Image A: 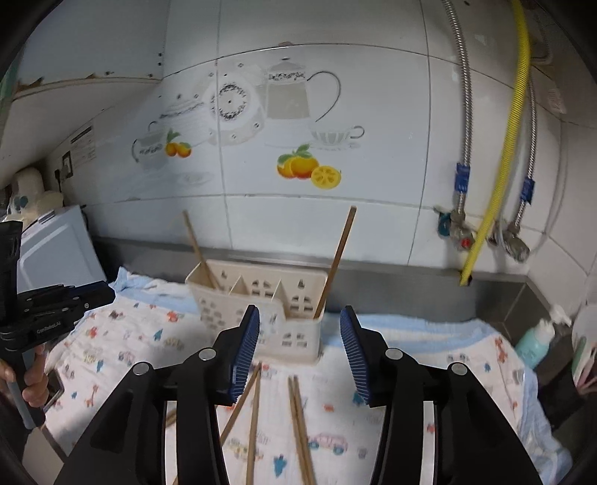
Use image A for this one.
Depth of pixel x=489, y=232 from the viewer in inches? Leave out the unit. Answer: 12
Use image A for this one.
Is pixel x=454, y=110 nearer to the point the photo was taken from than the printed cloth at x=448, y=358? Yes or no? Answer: yes
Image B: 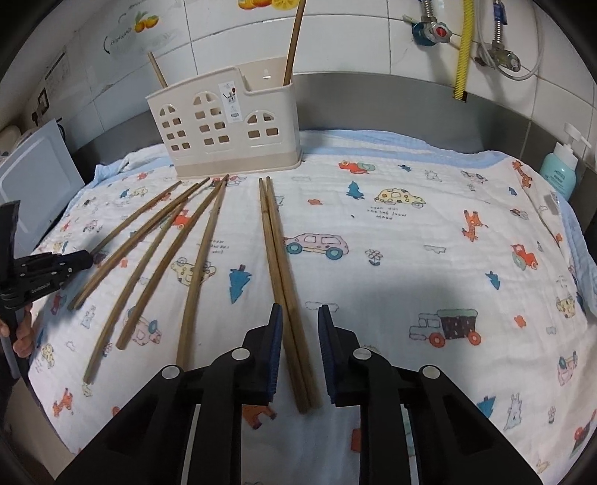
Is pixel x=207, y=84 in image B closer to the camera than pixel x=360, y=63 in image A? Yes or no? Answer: yes
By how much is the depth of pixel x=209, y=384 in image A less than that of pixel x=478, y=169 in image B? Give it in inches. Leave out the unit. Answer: 8
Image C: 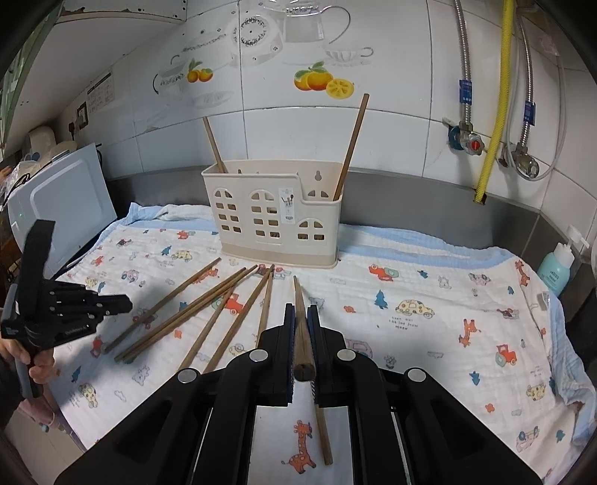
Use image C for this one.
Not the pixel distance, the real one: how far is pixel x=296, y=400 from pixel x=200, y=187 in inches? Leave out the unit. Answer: 17
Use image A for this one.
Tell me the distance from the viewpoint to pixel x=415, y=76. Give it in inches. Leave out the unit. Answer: 9
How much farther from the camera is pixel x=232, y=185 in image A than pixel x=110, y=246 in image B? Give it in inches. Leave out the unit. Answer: 6
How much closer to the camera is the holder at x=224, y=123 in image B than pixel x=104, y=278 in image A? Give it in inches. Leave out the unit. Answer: 10
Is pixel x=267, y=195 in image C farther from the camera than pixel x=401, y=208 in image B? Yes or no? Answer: yes
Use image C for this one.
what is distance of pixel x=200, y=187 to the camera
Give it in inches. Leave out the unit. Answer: 18
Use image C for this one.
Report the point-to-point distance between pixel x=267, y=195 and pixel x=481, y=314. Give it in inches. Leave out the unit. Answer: 13
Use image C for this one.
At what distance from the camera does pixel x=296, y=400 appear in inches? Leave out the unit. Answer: 7
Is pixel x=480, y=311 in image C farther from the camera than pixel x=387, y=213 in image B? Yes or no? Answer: yes
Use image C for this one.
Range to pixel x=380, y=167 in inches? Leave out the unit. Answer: 14
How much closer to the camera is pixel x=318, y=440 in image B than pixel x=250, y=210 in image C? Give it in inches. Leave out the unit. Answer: 8
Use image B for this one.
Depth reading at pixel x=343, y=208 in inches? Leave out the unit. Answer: 8
